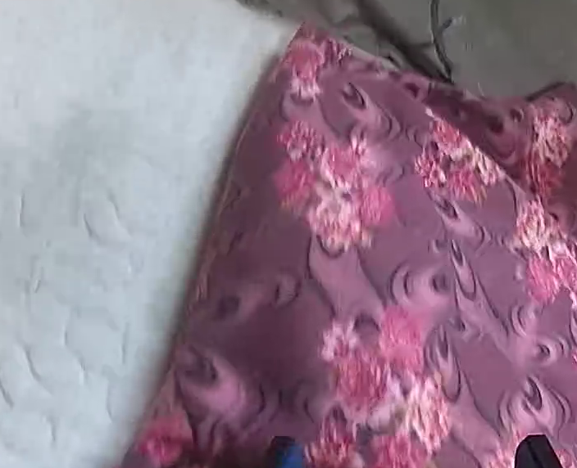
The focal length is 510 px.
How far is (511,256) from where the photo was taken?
22.0 cm

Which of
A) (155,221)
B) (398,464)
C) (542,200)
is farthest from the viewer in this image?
(542,200)

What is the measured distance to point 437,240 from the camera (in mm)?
206

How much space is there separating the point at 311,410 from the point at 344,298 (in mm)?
41

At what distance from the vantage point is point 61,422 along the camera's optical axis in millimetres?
140

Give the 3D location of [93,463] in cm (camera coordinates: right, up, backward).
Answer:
(-6.5, -6.7, -13.8)

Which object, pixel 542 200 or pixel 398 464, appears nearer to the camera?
pixel 398 464

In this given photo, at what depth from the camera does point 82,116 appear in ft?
0.639

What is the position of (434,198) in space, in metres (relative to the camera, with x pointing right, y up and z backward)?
(0.065, 0.017, -0.221)

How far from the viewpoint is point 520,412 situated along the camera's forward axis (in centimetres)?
17.7

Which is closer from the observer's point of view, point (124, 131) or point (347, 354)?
point (347, 354)

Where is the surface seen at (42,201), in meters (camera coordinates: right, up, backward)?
(-0.092, 0.015, -0.172)

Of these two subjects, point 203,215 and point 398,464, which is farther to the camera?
point 203,215

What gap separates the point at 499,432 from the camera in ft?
0.549

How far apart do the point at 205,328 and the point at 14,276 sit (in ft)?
0.233

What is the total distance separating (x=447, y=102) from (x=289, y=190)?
0.369 ft

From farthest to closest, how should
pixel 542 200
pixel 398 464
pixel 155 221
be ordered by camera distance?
1. pixel 542 200
2. pixel 155 221
3. pixel 398 464

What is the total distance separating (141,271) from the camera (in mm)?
175

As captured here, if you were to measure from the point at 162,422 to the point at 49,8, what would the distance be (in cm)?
20.4

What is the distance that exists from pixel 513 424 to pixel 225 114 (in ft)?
0.590

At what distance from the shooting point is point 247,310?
0.162 m

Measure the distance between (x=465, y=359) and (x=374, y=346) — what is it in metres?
0.040

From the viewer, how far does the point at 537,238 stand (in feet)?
0.791
